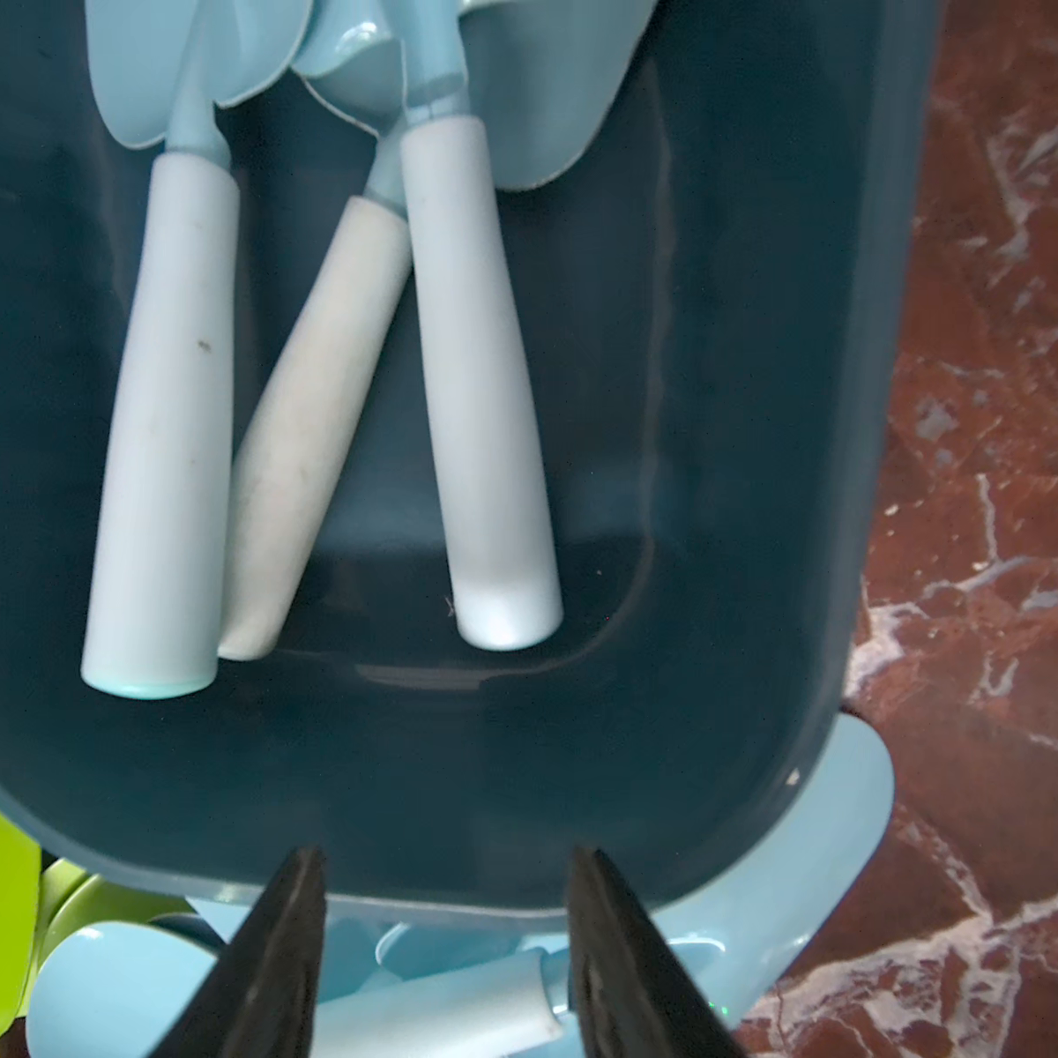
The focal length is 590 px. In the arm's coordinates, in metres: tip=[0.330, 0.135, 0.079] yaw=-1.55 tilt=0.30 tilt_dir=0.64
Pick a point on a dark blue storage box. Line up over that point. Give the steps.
Dark blue storage box: at (761, 457)
Where the gripper would land: (492, 680)
Gap right in the picture ≈ 0.048 m
Gap up in the picture ≈ 0.060 m
Picture right, in the arm's axes = (cos(yaw), sin(yaw)) = (cos(-1.55), sin(-1.55)) = (0.021, -1.000)
Picture up, in the arm's axes = (-sin(yaw), cos(yaw)) = (1.000, 0.021)
Move = gap right × picture right + gap up × picture up = 0.048 × (0.021, -1.000) + 0.060 × (1.000, 0.021) = (0.061, -0.047) m
Target = tip + move = (0.330, 0.135) + (0.061, -0.047) = (0.391, 0.088) m
Distance to move = √(0.061² + (-0.047)²) = 0.077 m
Lined up before the move (within 0.02 m)? 0.077 ≥ 0.02, so no
